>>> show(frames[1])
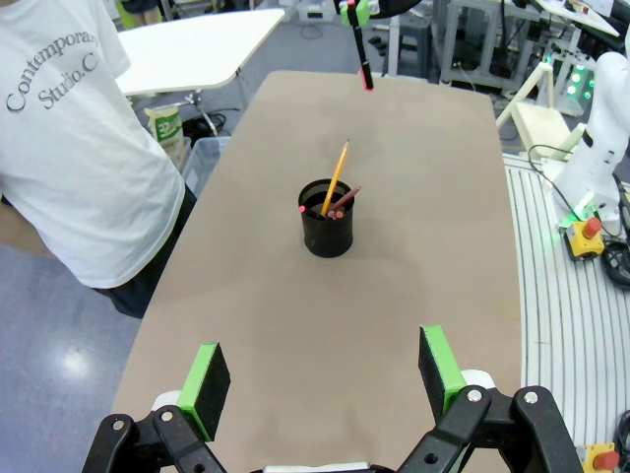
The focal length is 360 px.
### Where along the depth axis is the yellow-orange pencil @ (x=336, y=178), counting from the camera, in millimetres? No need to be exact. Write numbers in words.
five hundred twenty-eight millimetres

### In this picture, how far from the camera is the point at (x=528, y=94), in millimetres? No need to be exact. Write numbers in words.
two thousand two hundred seventy-eight millimetres

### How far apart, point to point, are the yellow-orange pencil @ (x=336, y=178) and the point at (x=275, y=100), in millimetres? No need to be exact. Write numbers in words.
four hundred twenty millimetres

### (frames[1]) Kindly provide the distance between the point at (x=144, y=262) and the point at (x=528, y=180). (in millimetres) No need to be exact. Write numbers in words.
nine hundred eighty-five millimetres

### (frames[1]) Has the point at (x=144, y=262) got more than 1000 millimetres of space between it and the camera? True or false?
false

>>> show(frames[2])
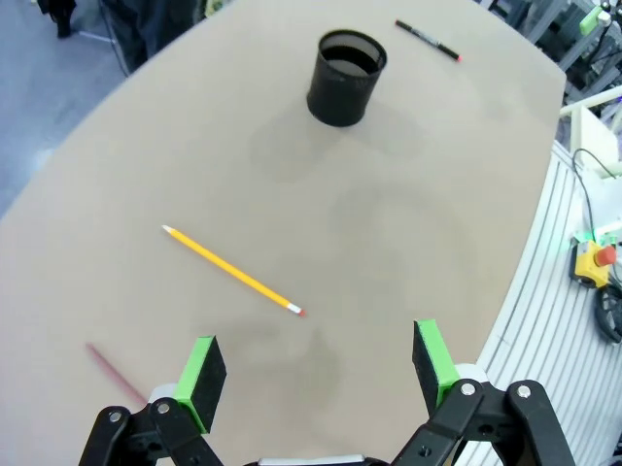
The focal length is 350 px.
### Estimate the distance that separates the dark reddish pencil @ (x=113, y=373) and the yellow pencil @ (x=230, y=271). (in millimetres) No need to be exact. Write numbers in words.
one hundred seventy-seven millimetres

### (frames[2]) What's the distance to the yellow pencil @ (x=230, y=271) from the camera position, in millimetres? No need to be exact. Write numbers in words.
three hundred seventy-three millimetres

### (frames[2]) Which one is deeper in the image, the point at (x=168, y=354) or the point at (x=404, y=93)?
the point at (x=404, y=93)

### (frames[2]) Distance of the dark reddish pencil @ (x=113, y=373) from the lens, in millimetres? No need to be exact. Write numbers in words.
three hundred twenty-two millimetres

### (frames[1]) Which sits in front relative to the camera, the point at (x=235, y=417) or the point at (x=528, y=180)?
the point at (x=235, y=417)

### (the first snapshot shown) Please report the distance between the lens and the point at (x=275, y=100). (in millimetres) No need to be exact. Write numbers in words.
eight hundred thirty-two millimetres

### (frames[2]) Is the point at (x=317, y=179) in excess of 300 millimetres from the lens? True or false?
true

